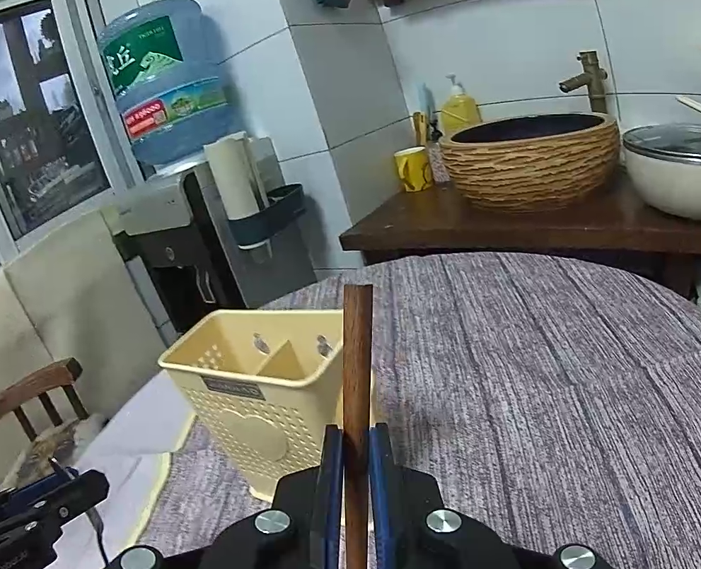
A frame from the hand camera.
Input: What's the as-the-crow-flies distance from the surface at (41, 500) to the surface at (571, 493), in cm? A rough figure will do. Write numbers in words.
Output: thirty-four centimetres
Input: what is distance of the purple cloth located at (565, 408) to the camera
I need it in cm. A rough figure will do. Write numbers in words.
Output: thirty-three centimetres
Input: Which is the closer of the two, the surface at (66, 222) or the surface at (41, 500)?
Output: the surface at (41, 500)
